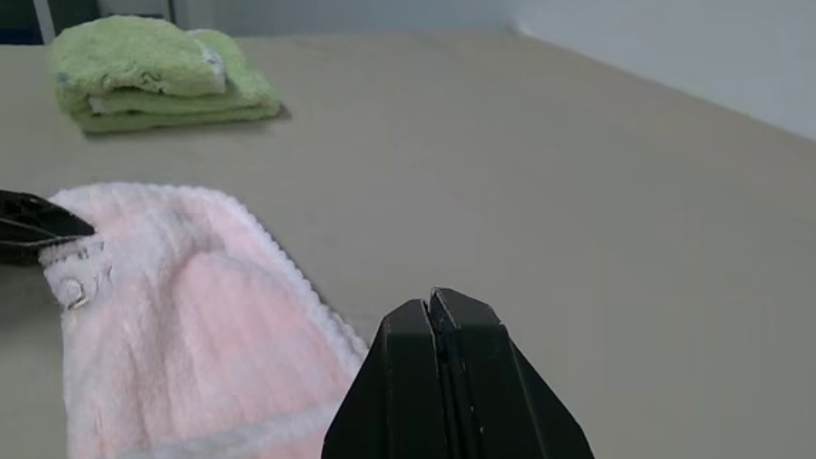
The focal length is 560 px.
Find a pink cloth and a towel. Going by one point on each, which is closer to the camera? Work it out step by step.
Pink cloth: pixel (209, 367), depth ≈ 22.2 cm
Towel: pixel (127, 71), depth ≈ 41.5 cm
Compare the depths: 22.2 < 41.5
Closer: pink cloth
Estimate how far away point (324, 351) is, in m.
0.23
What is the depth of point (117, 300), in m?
0.24
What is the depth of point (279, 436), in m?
0.19
